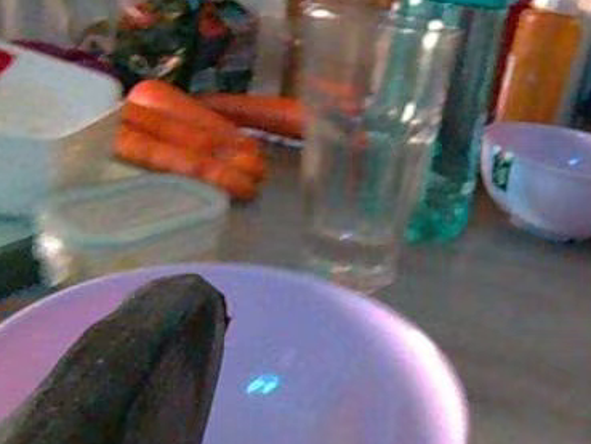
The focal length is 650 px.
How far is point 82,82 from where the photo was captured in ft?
1.307

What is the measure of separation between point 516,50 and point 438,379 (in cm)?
41.5

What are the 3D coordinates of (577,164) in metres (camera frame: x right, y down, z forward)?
(0.225, -0.047, 0.505)

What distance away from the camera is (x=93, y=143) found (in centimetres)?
35.5

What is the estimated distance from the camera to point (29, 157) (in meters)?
0.342

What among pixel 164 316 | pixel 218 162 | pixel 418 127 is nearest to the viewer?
pixel 164 316

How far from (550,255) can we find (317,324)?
0.263m

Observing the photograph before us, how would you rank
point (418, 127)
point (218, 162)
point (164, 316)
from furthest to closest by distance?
point (218, 162) → point (418, 127) → point (164, 316)

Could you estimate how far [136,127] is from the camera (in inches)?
19.50

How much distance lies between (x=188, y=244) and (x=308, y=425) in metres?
0.129

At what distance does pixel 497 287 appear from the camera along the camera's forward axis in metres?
0.386

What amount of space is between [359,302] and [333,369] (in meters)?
0.026

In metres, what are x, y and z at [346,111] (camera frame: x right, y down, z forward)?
(0.027, -0.057, 0.345)

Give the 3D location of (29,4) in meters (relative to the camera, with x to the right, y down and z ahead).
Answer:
(-0.322, -0.264, 0.860)

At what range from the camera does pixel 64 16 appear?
0.847 metres

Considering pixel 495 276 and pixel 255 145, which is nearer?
pixel 495 276

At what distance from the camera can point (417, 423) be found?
0.647ft

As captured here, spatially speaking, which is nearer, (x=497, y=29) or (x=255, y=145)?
(x=497, y=29)

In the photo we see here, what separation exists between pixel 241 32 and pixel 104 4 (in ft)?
0.898

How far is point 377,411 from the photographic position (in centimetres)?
21.5

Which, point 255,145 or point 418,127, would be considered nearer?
point 418,127

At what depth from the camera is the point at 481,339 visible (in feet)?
1.080

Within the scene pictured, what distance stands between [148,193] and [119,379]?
29.2 centimetres
